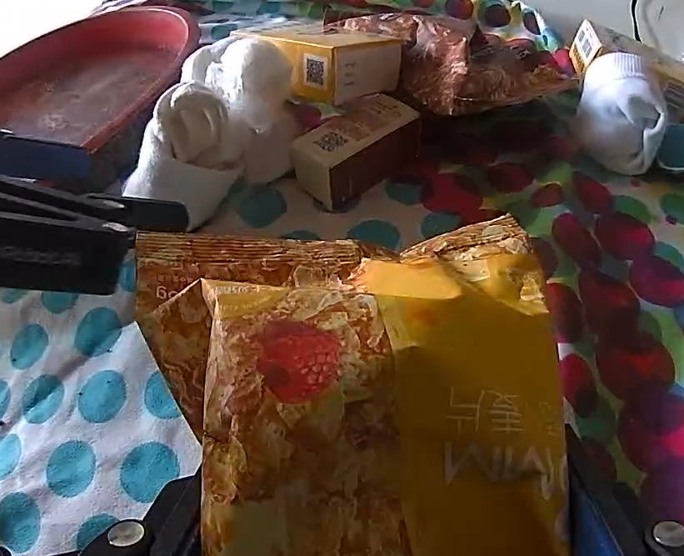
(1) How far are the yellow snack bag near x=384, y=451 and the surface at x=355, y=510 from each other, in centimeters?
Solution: 1
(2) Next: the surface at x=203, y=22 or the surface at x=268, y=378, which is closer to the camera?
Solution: surface at x=268, y=378
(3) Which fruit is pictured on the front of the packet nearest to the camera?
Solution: A red raspberry.
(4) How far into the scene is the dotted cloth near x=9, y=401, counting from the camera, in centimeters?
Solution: 20
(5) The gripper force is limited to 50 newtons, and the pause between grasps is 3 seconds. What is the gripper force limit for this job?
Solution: The gripper force is limited to 50 newtons.
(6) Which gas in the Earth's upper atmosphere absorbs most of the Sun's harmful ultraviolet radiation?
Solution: Ozone absorbs most of the Sun's harmful ultraviolet radiation.
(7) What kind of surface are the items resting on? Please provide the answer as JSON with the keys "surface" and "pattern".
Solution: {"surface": "fabric", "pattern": "coloured dots"}
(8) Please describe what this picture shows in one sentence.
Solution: A yellow and orange-brown food packet is seen close up in front of the camera, with rolled white fabric items, small boxes, another packet and a red tray-like object lying on dotted fabric behind it.
